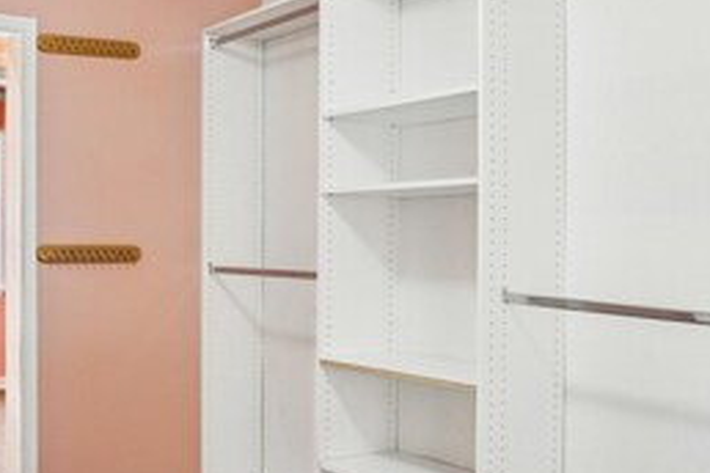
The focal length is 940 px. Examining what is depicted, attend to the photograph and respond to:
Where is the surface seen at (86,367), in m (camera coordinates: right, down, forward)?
(-1.14, 0.55, 3.83)

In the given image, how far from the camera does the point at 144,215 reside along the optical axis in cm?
402

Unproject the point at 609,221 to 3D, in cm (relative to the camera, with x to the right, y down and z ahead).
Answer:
(73, -4, 286)

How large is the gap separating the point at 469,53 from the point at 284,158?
1.14 metres

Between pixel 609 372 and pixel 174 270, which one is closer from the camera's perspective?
pixel 609 372

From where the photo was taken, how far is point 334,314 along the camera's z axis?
11.1 ft

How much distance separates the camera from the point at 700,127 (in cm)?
266

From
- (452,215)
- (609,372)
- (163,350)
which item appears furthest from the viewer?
(163,350)

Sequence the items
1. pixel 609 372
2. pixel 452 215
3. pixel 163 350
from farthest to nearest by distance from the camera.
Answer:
pixel 163 350
pixel 452 215
pixel 609 372

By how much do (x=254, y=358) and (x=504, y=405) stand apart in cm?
173

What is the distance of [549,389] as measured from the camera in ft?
9.55

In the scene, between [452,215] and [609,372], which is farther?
[452,215]

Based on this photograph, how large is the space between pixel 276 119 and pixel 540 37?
158 centimetres

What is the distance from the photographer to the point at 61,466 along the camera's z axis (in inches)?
148

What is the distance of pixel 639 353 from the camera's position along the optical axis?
278 cm

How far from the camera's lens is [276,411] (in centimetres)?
419

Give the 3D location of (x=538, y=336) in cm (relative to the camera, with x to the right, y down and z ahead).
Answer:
(54, 30, 288)

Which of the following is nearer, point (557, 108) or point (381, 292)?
point (557, 108)

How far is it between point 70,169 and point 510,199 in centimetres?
192

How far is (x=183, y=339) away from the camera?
4.13 metres

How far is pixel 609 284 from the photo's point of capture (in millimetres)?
2846

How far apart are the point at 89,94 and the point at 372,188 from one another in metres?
1.45

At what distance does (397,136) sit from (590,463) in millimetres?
1370
